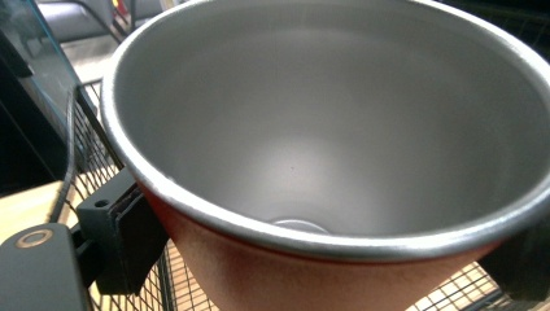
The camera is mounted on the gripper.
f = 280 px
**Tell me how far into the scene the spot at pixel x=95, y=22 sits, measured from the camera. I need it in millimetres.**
The camera is 2702 millimetres from the spot at pixel x=95, y=22.

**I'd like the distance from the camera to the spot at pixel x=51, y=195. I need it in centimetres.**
That's 34.9 centimetres.

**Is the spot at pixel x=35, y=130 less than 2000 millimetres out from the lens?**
Yes.

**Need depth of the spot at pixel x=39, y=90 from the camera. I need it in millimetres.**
Looks like 1131 millimetres.

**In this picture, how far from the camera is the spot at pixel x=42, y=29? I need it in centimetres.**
Roughly 132.6 centimetres from the viewpoint.

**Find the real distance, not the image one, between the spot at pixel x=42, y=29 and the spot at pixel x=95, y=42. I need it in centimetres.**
Approximately 183.6 centimetres.

